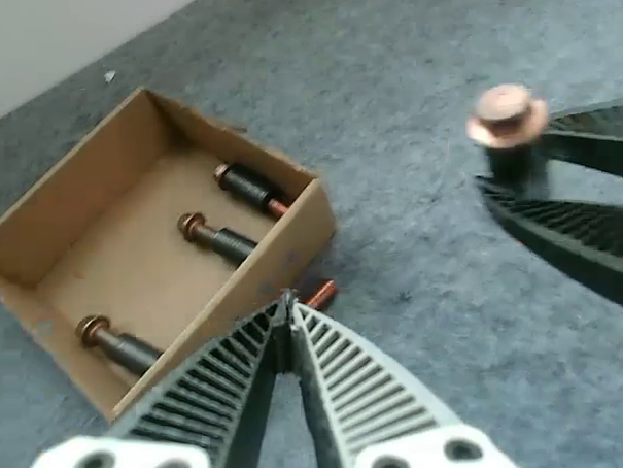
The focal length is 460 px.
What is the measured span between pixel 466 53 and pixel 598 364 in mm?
221

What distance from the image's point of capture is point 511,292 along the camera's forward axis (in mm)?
244

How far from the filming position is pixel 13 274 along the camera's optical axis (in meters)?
0.29

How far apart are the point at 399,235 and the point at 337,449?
0.659 feet

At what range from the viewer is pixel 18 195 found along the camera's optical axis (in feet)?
1.19

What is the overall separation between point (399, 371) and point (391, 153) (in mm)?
223

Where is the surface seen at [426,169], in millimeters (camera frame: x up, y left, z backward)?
(40, -72, -291)

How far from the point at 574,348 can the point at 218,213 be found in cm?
21.8

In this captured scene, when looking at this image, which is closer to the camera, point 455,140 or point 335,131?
point 455,140

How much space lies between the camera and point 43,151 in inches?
14.98

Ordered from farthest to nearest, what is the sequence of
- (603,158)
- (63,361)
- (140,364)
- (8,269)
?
(8,269) → (140,364) → (63,361) → (603,158)

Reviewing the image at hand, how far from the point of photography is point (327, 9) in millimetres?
386

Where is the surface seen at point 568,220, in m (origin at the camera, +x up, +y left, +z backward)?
(0.004, -0.072, -0.130)

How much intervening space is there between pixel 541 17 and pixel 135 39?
33.6 centimetres

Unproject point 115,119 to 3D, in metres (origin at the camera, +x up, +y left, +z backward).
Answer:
(0.073, 0.125, -0.301)

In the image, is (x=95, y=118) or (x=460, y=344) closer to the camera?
(x=460, y=344)

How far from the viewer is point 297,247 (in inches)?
10.00

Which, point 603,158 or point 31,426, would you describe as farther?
point 31,426

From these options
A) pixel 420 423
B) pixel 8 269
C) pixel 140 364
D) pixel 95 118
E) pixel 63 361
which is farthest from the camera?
pixel 95 118

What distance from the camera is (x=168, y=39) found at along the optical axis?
414 millimetres

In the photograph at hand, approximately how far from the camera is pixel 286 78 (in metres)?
0.36

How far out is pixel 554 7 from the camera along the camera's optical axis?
0.33 m

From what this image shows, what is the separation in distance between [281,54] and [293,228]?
7.57 inches
